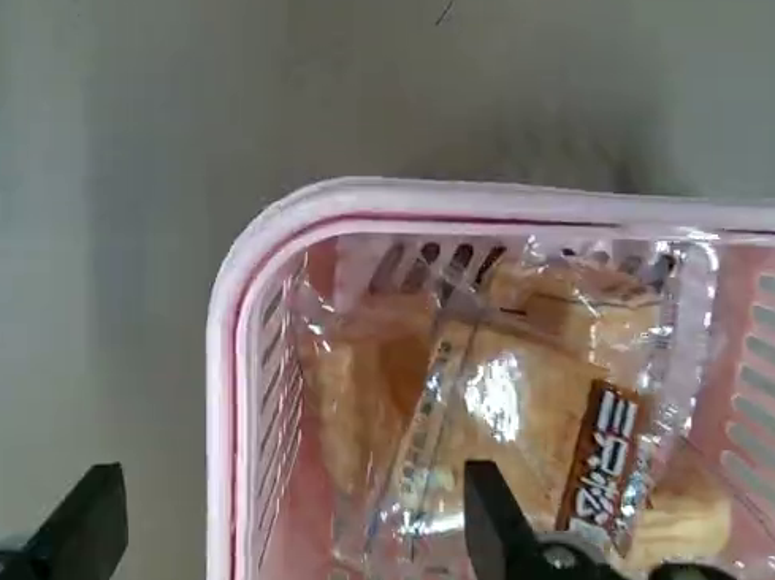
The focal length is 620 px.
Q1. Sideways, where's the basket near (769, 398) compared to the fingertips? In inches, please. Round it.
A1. That's 9 inches right.

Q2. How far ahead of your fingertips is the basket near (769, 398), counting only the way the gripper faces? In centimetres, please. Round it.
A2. Approximately 14 centimetres.

